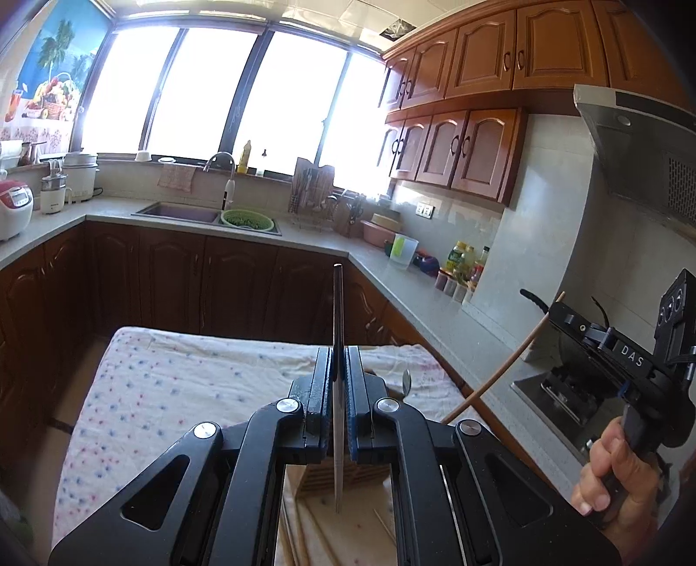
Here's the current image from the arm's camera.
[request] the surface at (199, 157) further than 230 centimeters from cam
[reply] No
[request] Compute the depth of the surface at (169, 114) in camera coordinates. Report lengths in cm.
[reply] 134
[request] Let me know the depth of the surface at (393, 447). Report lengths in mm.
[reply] 66
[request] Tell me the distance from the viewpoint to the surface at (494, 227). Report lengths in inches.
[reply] 44
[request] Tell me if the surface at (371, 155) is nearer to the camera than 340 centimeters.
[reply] Yes
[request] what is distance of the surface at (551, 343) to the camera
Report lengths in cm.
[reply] 71
